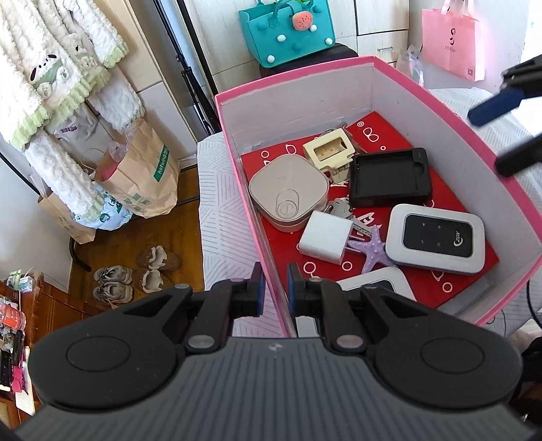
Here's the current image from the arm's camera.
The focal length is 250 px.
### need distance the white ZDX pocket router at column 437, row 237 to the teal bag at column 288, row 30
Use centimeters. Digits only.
79.0

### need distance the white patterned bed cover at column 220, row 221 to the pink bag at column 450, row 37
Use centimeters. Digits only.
113.4

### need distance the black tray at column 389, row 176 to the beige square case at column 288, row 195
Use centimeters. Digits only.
11.0

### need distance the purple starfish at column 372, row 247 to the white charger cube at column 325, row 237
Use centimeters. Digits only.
4.6

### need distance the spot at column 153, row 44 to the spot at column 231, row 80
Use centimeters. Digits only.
40.4

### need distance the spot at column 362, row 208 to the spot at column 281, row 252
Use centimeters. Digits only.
9.8

